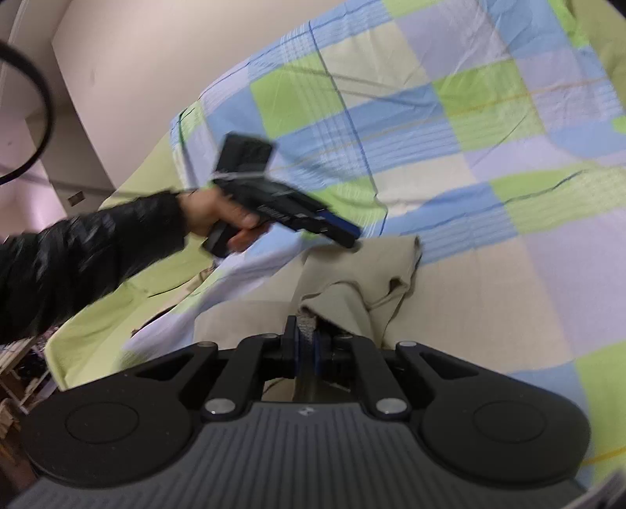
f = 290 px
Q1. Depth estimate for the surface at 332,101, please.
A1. 51.3 cm

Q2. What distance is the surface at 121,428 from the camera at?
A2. 4.3 cm

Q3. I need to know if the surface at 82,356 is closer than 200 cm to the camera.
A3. yes

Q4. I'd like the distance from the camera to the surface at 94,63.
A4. 100.6 cm

